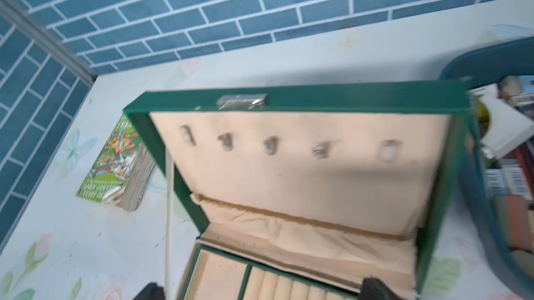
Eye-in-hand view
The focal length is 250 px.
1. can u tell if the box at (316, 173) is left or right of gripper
Right
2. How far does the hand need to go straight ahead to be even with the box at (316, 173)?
11.0cm
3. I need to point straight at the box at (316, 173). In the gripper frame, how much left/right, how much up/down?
Right 4.7cm / down 2.1cm
